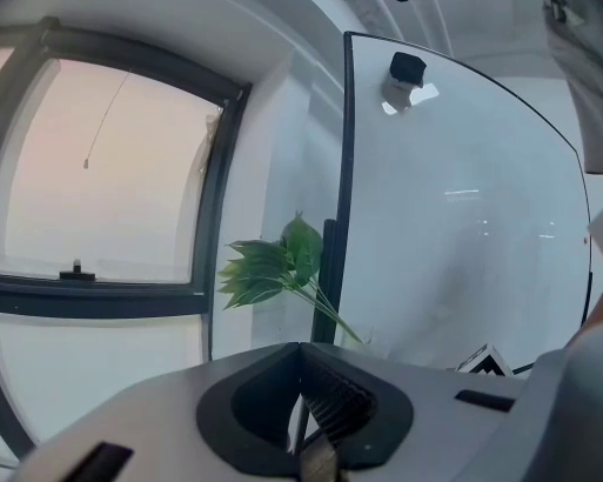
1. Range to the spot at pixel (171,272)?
I'd estimate 20.8 inches.
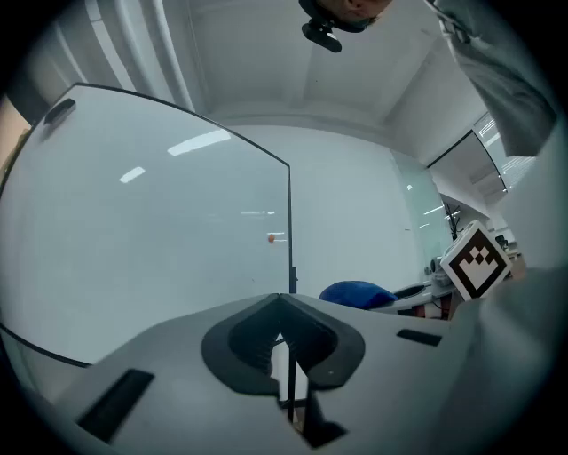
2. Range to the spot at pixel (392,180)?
I'd estimate 46.1 inches.
